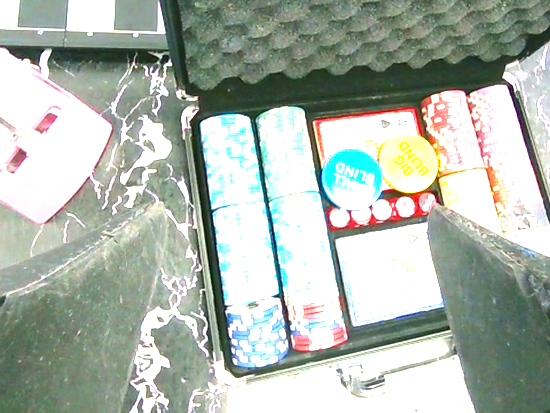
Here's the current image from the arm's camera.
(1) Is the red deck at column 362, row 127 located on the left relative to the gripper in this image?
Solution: no
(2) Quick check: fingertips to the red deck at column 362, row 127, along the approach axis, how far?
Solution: 7.1 in
